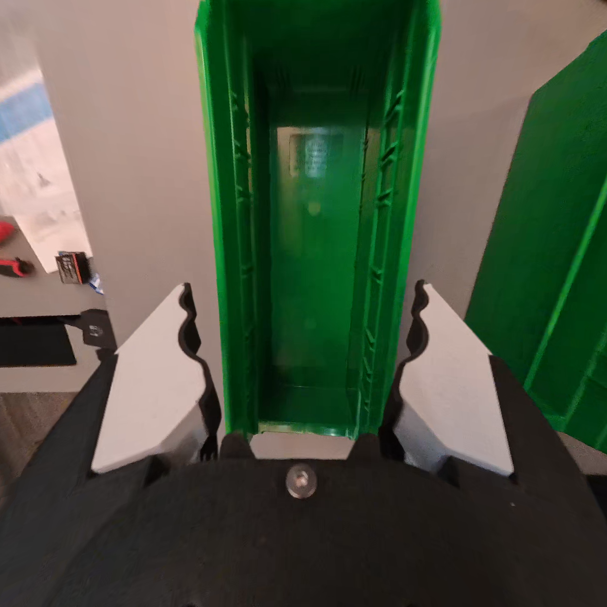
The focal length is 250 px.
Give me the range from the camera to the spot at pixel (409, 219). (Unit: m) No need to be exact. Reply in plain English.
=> It's 0.12m away.
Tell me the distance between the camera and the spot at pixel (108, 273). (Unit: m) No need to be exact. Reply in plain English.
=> 0.28m or so.
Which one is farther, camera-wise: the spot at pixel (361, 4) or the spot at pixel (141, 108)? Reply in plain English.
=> Farther: the spot at pixel (141, 108)
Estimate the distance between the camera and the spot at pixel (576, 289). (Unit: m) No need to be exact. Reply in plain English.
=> Roughly 0.23m from the viewpoint.
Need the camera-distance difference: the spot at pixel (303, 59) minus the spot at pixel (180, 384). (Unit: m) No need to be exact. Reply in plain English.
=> 0.08m farther.
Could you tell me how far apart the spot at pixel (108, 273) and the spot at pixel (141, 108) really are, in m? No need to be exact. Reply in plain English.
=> Best guess: 0.17m.
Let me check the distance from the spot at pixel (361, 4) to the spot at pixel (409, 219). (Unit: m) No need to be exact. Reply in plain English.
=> The distance is about 0.11m.
